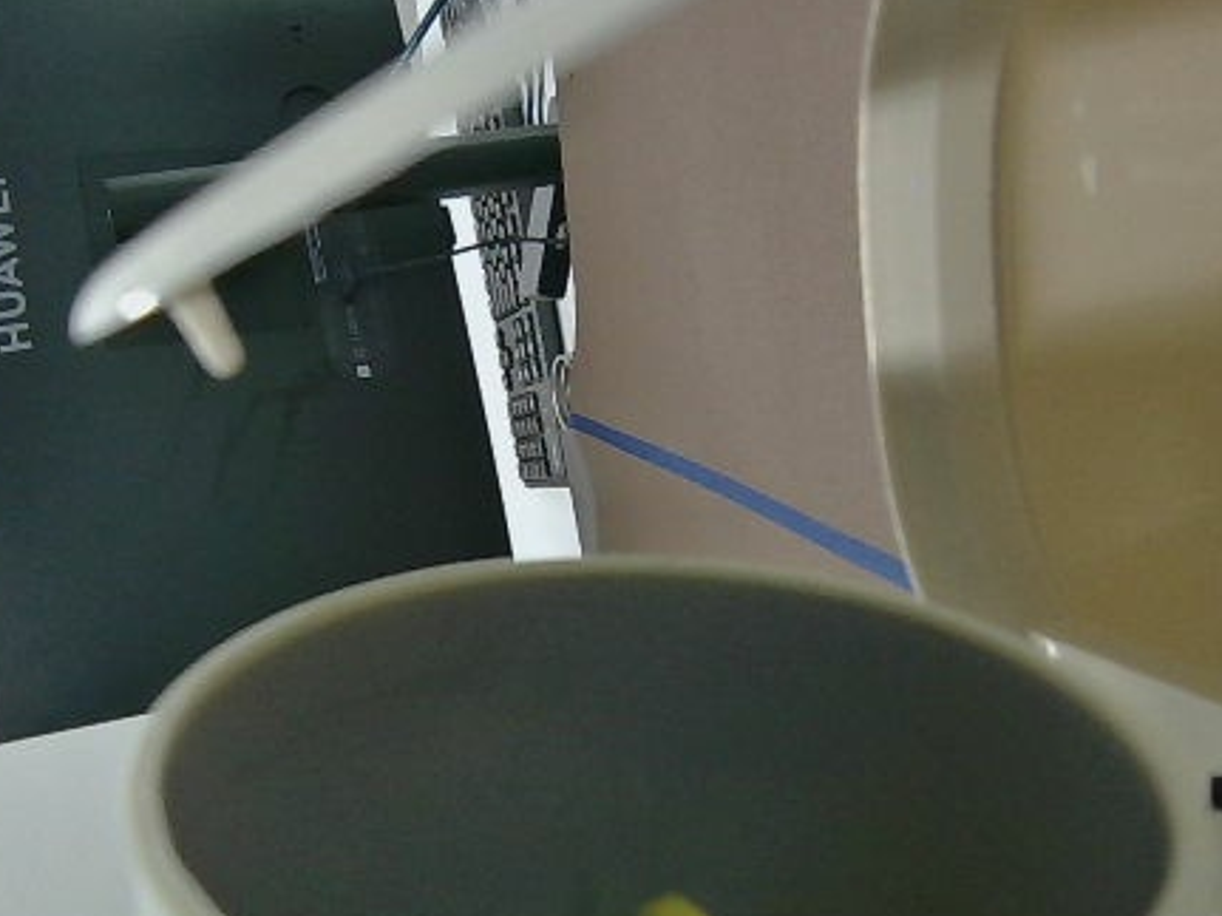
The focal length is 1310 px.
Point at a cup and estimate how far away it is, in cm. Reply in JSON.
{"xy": [418, 795], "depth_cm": 13.7}
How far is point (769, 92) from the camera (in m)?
0.47
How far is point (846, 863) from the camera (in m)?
0.14
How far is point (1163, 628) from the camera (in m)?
0.18
